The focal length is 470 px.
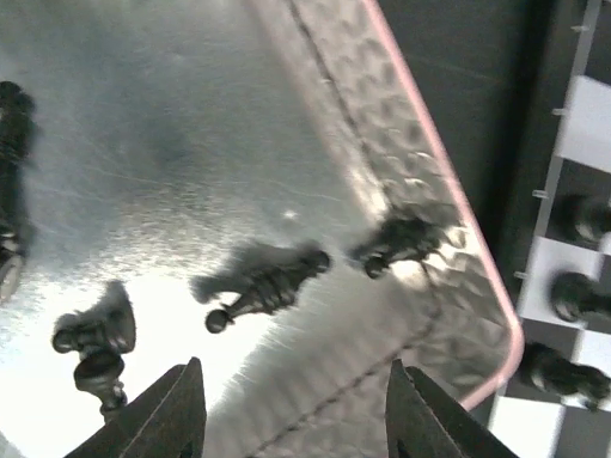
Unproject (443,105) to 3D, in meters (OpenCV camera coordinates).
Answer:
(0.053, -0.048, 0.182)

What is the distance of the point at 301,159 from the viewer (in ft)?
0.536

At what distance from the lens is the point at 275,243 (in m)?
0.163

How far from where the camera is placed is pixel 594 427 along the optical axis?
0.197 metres

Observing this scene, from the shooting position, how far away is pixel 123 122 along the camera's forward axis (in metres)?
0.146

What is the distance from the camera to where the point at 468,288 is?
0.501ft

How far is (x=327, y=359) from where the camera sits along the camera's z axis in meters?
0.173

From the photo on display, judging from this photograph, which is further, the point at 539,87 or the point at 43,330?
the point at 539,87

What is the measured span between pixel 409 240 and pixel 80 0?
0.129 metres

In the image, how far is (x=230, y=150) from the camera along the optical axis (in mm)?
156

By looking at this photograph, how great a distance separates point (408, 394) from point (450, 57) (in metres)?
0.140

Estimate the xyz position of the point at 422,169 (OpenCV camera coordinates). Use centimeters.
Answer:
(3.4, -1.8, 13.9)

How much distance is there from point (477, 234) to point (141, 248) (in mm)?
103

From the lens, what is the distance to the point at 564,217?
18.3 centimetres

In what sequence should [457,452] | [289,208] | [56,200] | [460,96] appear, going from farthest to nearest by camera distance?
[460,96] > [289,208] > [56,200] > [457,452]

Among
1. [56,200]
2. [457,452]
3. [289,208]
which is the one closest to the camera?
[457,452]

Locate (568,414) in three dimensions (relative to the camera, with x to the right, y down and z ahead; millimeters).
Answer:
(107, 76, 192)

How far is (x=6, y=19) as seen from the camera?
13.4 centimetres

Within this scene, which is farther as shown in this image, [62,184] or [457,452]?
[62,184]

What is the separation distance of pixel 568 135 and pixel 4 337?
0.209 m

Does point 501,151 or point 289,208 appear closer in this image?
point 289,208

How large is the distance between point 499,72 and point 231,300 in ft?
0.451

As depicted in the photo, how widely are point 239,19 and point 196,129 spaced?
0.039 metres
